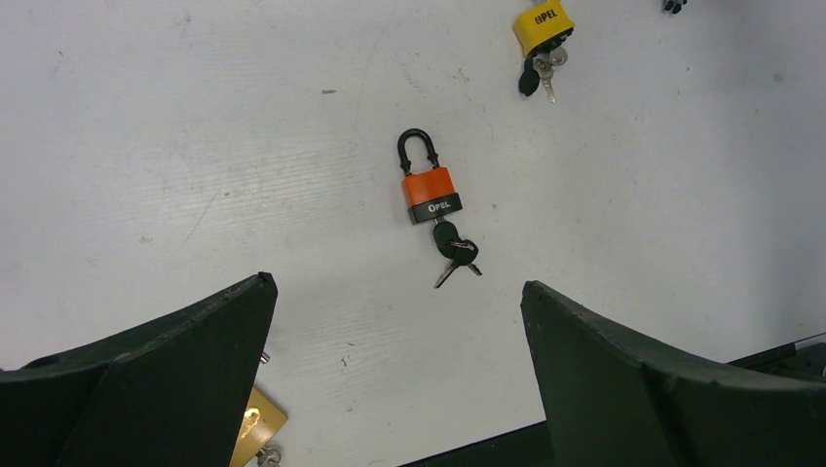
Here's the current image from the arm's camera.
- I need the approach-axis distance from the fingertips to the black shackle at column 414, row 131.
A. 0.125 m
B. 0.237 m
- B
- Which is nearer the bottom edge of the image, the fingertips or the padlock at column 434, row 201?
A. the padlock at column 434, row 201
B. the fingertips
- B
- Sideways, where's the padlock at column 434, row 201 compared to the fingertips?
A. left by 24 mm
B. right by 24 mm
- B
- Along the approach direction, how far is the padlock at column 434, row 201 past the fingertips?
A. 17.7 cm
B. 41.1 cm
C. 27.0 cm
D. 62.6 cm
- A
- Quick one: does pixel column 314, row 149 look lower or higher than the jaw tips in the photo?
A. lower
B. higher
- B
